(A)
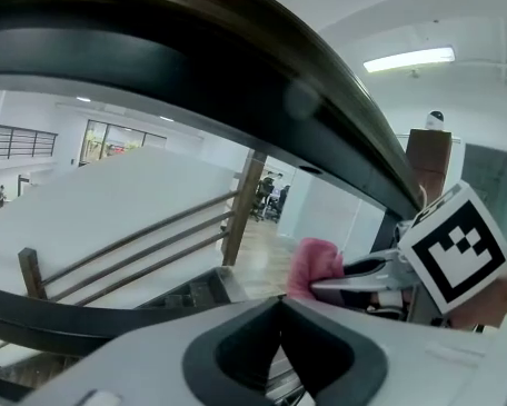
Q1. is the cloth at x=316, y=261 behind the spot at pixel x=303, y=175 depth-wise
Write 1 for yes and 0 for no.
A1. 0

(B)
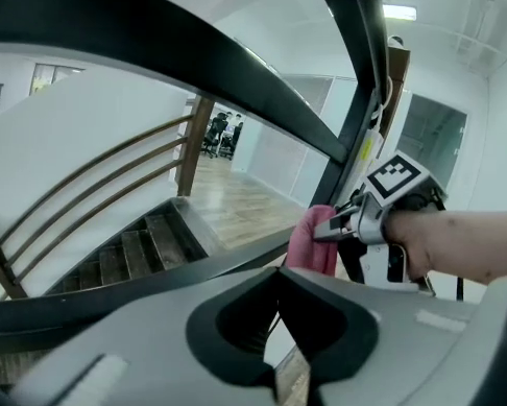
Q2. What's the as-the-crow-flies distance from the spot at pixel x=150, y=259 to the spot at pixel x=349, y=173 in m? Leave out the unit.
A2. 1.32

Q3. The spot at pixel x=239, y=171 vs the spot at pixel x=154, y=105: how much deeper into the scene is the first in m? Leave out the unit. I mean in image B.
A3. 2.09

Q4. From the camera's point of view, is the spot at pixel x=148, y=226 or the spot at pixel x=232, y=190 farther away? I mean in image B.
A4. spot at pixel x=232, y=190

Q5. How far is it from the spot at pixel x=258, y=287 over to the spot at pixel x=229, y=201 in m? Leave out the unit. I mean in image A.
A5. 0.81

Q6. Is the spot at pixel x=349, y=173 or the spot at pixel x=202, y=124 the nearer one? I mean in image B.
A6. spot at pixel x=349, y=173

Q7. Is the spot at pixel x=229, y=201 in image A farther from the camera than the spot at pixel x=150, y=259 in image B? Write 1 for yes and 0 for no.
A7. 1

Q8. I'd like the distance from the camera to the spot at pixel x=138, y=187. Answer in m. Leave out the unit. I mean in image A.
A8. 1.19

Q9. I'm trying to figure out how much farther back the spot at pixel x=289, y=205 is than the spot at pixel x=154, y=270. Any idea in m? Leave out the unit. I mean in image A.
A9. 1.69

